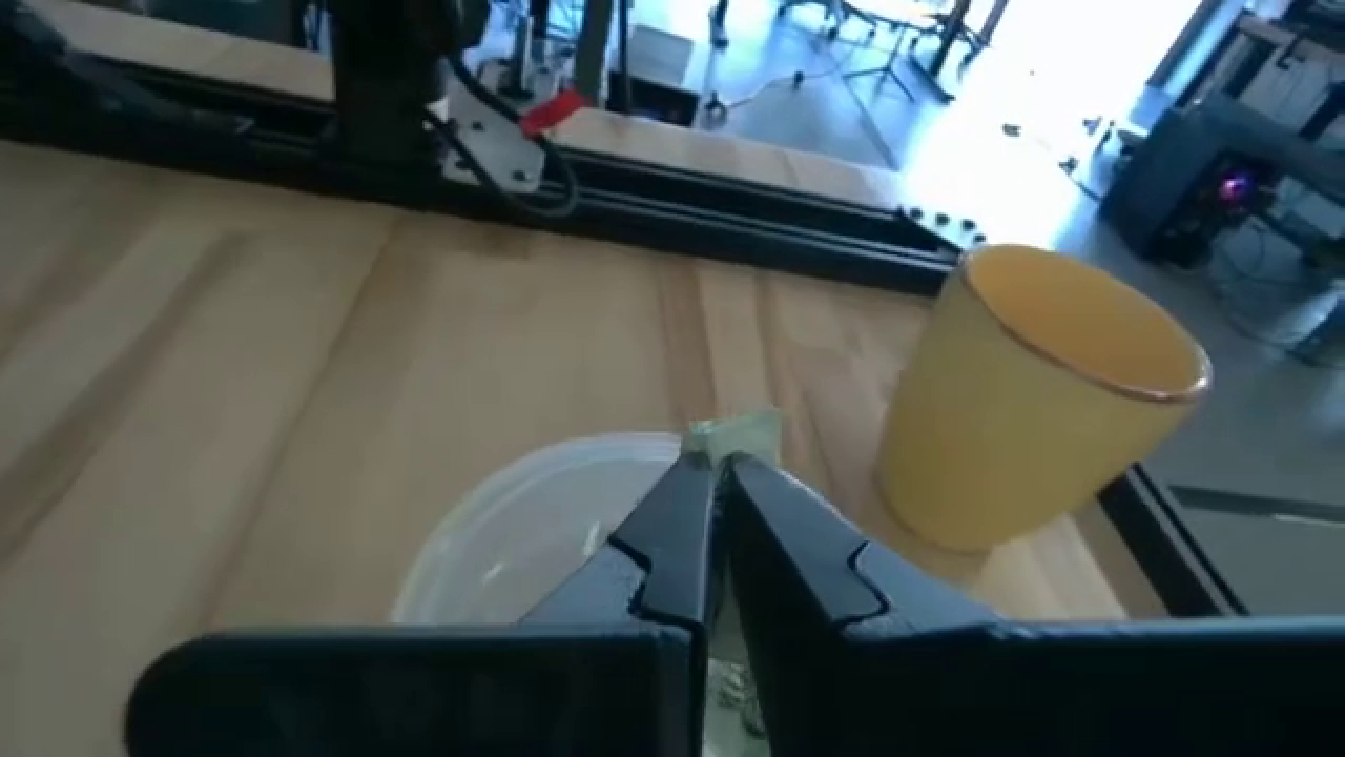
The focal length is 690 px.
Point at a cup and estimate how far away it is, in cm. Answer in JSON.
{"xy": [1058, 375], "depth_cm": 20.4}
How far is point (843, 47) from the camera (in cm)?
397.9
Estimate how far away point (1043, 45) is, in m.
3.831
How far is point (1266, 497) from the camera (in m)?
1.799
